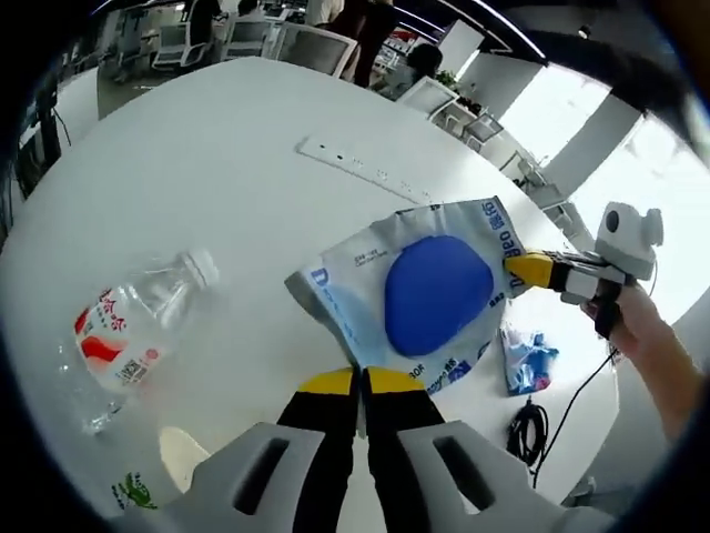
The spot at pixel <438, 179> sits 442 millimetres from the camera.
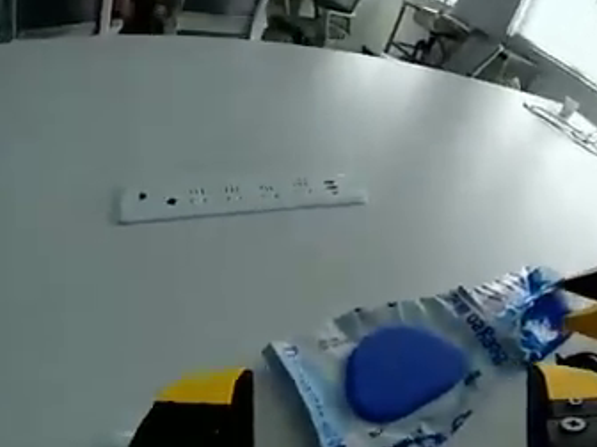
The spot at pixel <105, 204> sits 364 millimetres from the camera.
